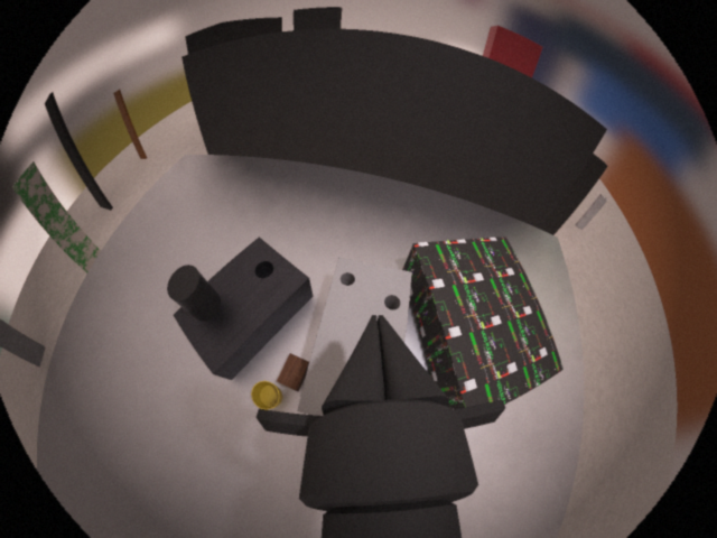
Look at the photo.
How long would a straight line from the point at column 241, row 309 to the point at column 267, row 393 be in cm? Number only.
11.8
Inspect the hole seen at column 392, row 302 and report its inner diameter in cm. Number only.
2.0
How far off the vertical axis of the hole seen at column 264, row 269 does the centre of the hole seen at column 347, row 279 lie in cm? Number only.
11.9
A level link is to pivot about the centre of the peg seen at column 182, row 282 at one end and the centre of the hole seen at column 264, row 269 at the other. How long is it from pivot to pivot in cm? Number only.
9.8
